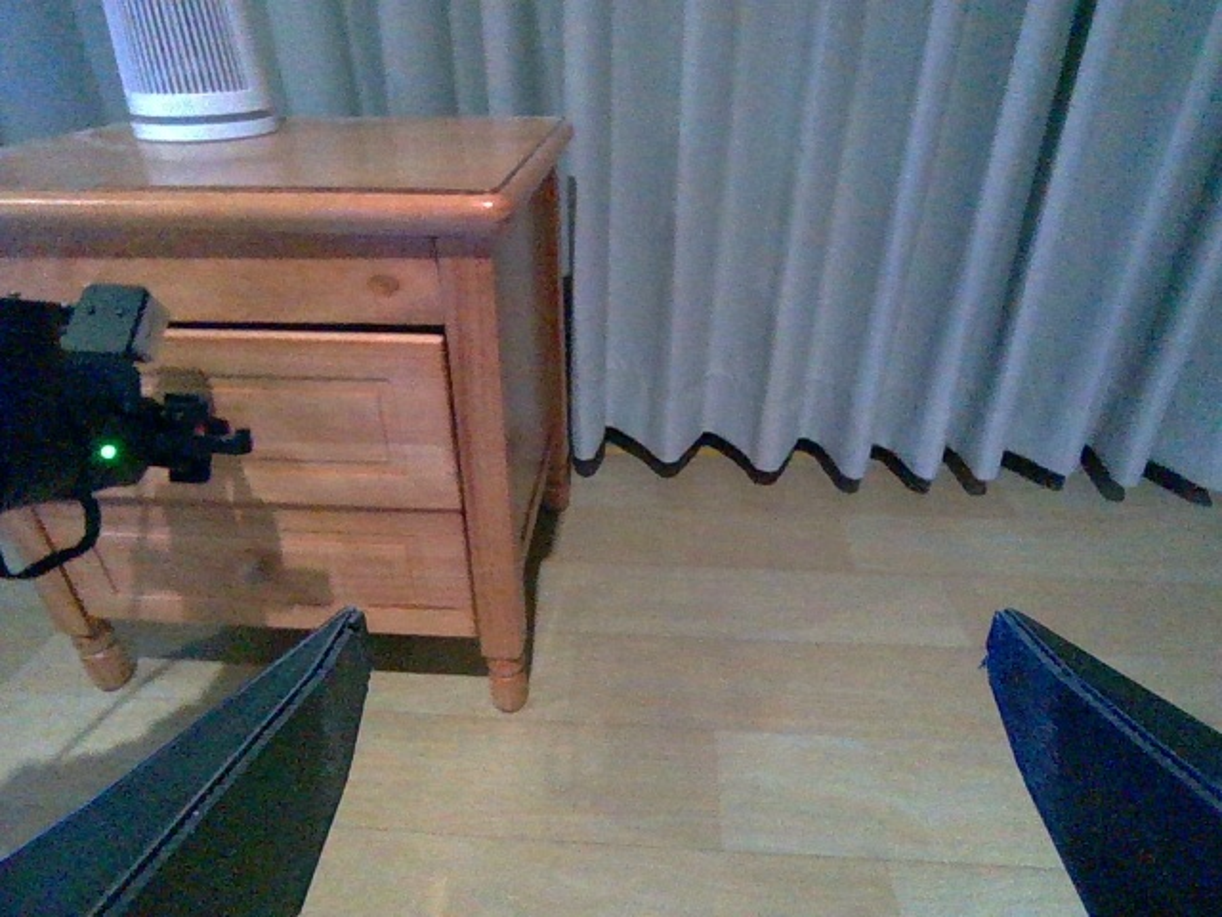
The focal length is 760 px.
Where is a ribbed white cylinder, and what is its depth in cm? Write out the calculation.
Pixel: (188, 65)
Edge pixels: (121, 83), (256, 50)
Apparent size = √((256 − 121)² + (83 − 50)²) = 139 px
True size ≈ 11.7 cm
Distance from the camera = focal length × true size ÷ apparent size = 760 × 11.7 ÷ 139 = 64.0 cm
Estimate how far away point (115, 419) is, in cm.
37.5
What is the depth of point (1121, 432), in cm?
104.0
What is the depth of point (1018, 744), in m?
0.094
